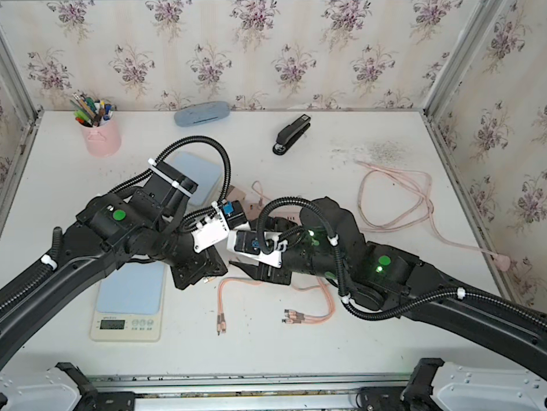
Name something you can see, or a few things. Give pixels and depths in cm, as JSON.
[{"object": "pink pen holder cup", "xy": [105, 140], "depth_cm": 105.5}, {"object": "black stapler", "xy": [287, 136], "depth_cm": 110.4}, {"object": "coloured pens bunch", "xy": [92, 113], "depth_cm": 107.3}, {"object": "blue glasses case", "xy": [202, 112], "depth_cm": 118.1}]
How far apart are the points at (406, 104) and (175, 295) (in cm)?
87.2
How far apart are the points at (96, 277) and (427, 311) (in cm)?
39.7
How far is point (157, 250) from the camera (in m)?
0.592
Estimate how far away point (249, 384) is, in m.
0.771
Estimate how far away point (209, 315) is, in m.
0.854
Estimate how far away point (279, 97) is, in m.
1.229
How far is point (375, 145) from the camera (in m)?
1.148
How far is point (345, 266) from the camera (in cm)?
56.6
